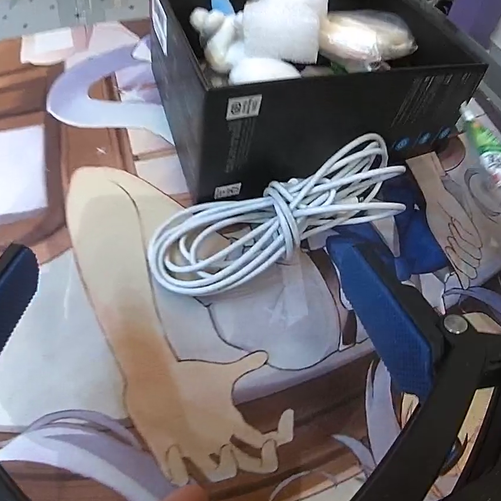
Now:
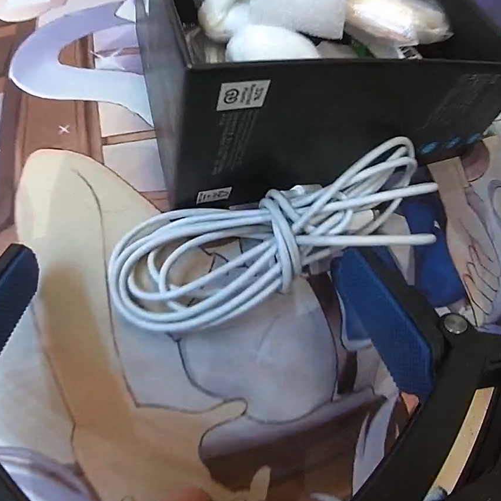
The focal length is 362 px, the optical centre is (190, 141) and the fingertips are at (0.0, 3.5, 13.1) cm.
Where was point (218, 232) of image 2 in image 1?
[232, 218]
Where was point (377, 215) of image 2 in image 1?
[361, 200]
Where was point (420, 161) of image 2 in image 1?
[394, 154]
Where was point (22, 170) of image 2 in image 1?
[69, 184]
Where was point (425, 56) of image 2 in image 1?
[392, 67]
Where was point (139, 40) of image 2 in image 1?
[156, 76]
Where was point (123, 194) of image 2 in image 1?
[155, 198]
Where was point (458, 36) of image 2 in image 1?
[422, 48]
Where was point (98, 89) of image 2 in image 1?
[125, 118]
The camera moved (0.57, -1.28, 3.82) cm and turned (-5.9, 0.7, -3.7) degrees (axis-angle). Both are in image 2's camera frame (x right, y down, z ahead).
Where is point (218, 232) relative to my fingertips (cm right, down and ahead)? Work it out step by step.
In image 1: (232, 218)
Lens distortion: small
With the camera's turn undone = (232, 218) rotated by (5.9, -0.7, 3.7) degrees = (223, 182)
Shift in y = 182 - 232 = -50 px
Pixels from centre = 182 - 141 = 41 px
Depth = (focal length * move down - pixels from centre * move ahead) / shift = (362 * (-1.28) - 41 * 3.82) / (-50) = (-463.36 - 156.62) / (-50) = -619.98 / (-50) = 12.4 cm
Right of the camera = (x - centre x) * depth / focal length = (218 - 190) * 12.4 / 362 = 1.0 cm
Down from the camera = (y - centre y) * depth / focal length = (232 - 141) * 12.4 / 362 = 3.1 cm
Offset = (right, down, depth) - fingertips = (1.0, 3.1, 12.4) - (0.0, 3.5, 13.1) = (1.0, -0.4, -0.7) cm
Would the fingertips close on that exact spot? yes
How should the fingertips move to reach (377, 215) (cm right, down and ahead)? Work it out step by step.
In image 1: (361, 200)
Lens distortion: significant, but it mostly cancels in the depth
With the camera's turn undone = (361, 200) rotated by (5.9, -0.7, 3.7) degrees = (351, 173)
Shift in y = 173 - 215 = -42 px
Pixels from centre = 173 - 141 = 32 px
Depth = (focal length * move down - pixels from centre * move ahead) / shift = (362 * (-1.28) - 32 * 3.82) / (-42) = (-463.36 - 122.24) / (-42) = -585.6 / (-42) = 13.9 cm
Right of the camera ≈ 8.0 cm
Down from the camera ≈ 3.2 cm
Offset = (right, down, depth) - fingertips = (8.0, 3.2, 13.9) - (0.0, 3.5, 13.1) = (8.0, -0.3, 0.8) cm
Would the fingertips close on that exact spot? no
